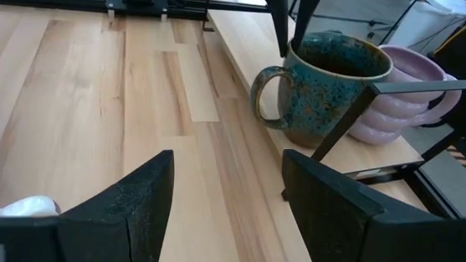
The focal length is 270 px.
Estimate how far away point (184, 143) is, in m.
0.361
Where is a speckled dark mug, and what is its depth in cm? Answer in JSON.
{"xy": [338, 64], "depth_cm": 31.5}
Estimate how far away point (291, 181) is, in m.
0.096
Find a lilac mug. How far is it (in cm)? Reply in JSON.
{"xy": [397, 111], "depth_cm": 31.0}
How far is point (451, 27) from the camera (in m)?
2.082
